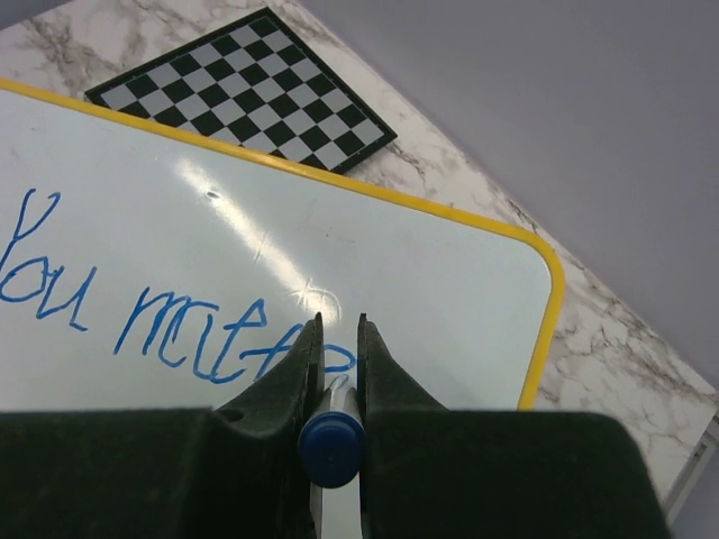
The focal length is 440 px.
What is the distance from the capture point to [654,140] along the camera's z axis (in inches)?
18.85

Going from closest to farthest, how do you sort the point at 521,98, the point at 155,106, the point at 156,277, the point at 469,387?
the point at 469,387, the point at 156,277, the point at 521,98, the point at 155,106

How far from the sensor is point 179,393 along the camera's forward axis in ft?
0.697

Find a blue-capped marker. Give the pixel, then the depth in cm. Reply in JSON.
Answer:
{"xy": [333, 448], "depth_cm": 6.3}

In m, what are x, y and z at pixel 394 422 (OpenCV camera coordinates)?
(0.003, 0.012, 0.036)

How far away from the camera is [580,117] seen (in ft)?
1.722

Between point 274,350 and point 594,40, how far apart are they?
473 mm

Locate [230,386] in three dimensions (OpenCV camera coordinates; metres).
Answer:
(-0.063, 0.055, 0.210)

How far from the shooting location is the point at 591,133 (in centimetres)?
52.6

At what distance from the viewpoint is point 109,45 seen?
67.0 cm

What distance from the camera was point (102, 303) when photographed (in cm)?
22.5

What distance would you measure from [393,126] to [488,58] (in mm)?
176

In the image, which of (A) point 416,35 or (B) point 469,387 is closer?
(B) point 469,387

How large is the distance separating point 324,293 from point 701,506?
0.613 metres

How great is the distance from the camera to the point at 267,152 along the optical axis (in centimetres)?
61.9

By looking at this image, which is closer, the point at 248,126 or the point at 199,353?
the point at 199,353

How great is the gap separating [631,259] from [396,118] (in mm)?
402

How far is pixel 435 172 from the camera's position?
2.213 feet
